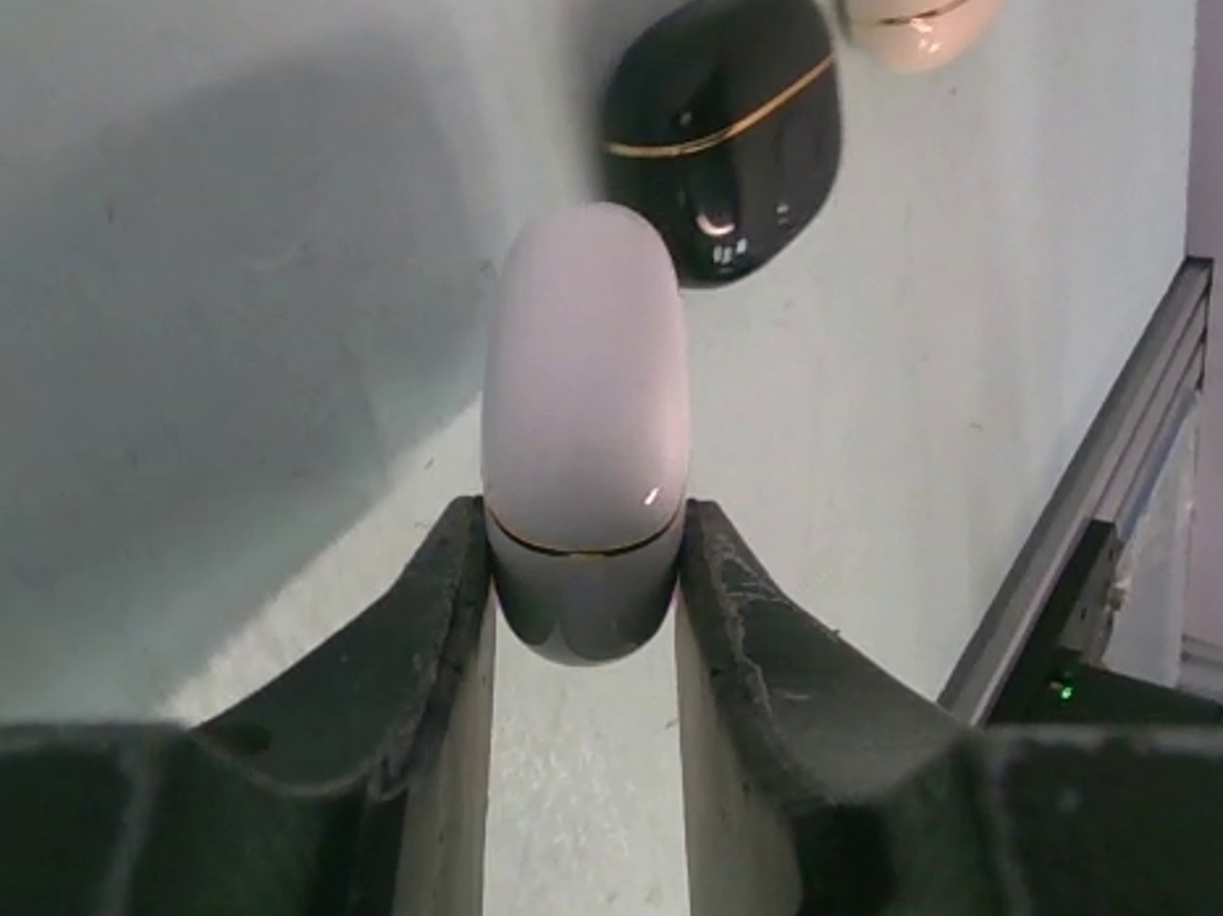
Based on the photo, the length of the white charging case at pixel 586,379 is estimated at 5.2 centimetres.
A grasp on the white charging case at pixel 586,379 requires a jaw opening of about 2.1 centimetres.
